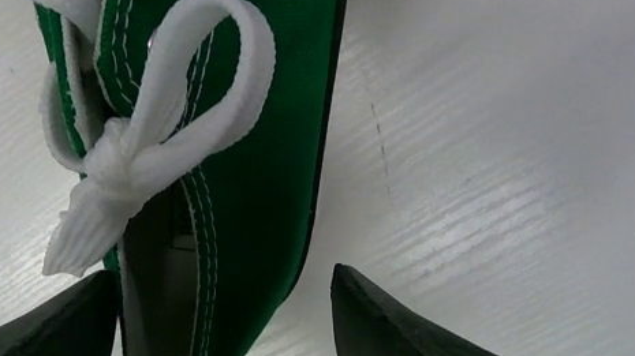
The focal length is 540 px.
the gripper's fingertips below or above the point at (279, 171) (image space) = below
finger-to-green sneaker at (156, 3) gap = 79 millimeters
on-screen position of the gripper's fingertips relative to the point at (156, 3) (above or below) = below
